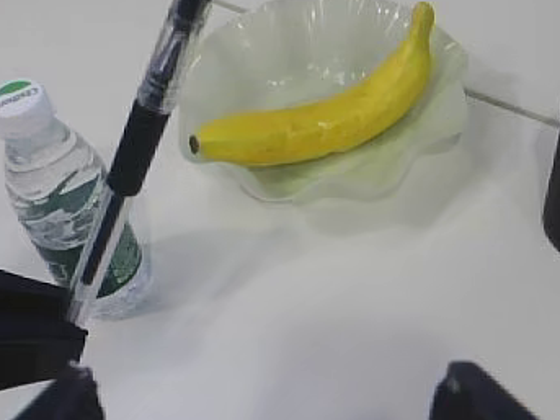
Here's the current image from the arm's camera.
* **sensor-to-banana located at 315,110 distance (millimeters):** 600
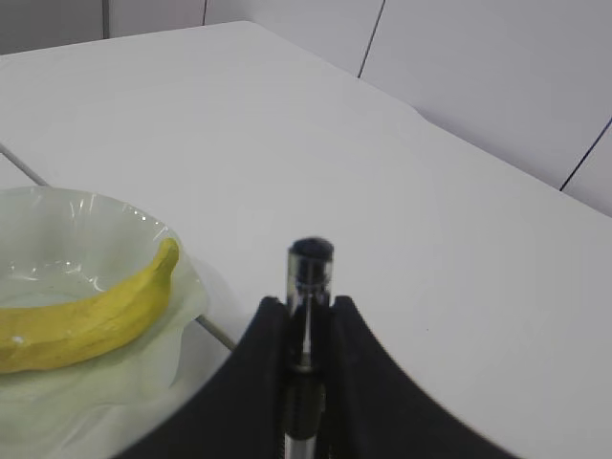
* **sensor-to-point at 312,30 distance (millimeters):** 937
